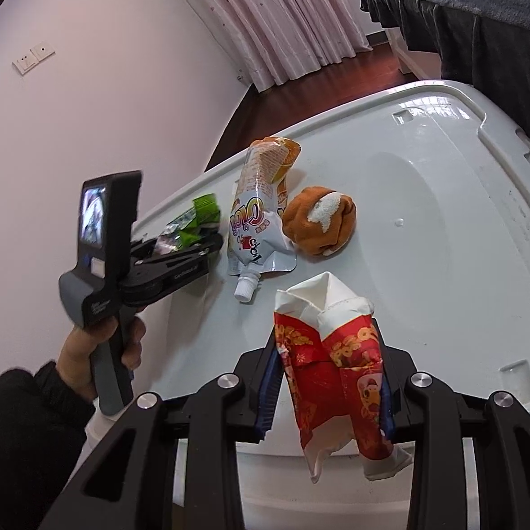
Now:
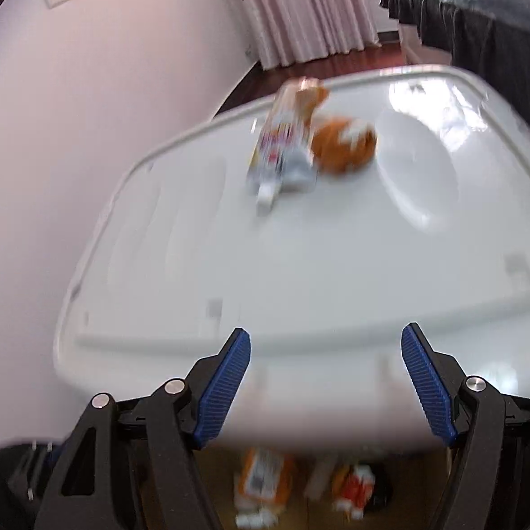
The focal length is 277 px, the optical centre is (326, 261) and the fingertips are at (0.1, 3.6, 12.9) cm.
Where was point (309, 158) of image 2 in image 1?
[284, 240]
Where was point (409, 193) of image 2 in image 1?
[392, 278]
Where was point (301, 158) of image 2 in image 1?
[276, 241]
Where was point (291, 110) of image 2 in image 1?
[258, 182]
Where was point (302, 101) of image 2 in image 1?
[270, 166]
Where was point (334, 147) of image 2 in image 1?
[306, 228]
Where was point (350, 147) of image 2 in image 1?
[322, 227]
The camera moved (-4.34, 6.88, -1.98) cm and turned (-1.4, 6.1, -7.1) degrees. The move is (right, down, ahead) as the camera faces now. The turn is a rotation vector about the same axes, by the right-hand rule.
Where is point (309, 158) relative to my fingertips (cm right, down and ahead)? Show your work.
Match in image 1: (284, 240)
Lens distortion: small
With the camera's turn undone = (284, 240) rotated by (1.4, -6.1, 7.1) degrees = (257, 226)
Shift in y = 226 - 158 = 68 px
Pixels from centre = 226 - 261 = -35 px
Depth = (focal length * move down - pixels from centre * move ahead) / shift = (277 * 6.88 - (-35) * (-1.98)) / 68 = (1905.76 - 69.3) / 68 = 1836.46 / 68 = 27.0 cm
Right of the camera ~ -1.8 cm
Down from the camera ~ -10.6 cm
From the fingertips = (right, down, depth) - fingertips = (-1.8, -10.6, 27.0) - (0.1, 3.6, 12.9) = (-1.9, -14.2, 14.1) cm
If I closed now, would that point be between the fingertips? no
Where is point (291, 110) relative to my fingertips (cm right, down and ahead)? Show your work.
Match in image 1: (258, 182)
Lens distortion: large, but it mostly cancels out here
With the camera's turn undone = (258, 182) rotated by (1.4, -6.1, 7.1) degrees = (236, 162)
Shift in x = 236 - 291 = -55 px
Pixels from centre = 236 - 326 = -90 px
Depth = (focal length * move right - pixels from centre * move ahead) / shift = (277 * (-4.34) - (-90) * (-1.98)) / (-55) = (-1202.18 - 178.2) / (-55) = -1380.38 / (-55) = 25.1 cm
Right of the camera ~ -3.6 cm
Down from the camera ~ -15.5 cm
From the fingertips = (right, down, depth) - fingertips = (-3.6, -15.5, 25.1) - (0.1, 3.6, 12.9) = (-3.7, -19.1, 12.2) cm
If I closed now, would that point be between the fingertips? no
